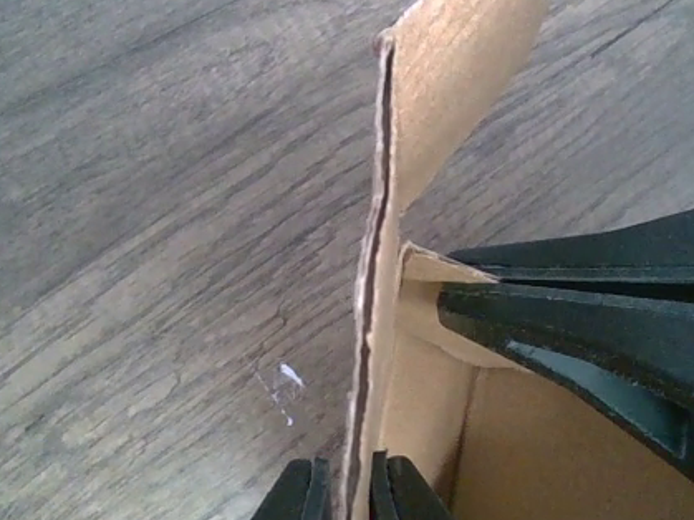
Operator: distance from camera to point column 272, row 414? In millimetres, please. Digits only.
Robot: 246
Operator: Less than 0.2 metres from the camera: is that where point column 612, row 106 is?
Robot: No.
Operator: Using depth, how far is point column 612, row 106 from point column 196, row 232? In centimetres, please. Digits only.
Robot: 18.6
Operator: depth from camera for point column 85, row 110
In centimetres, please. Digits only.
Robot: 25.1
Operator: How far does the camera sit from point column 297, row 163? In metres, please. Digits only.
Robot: 0.260
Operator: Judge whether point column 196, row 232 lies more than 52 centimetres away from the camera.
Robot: No.
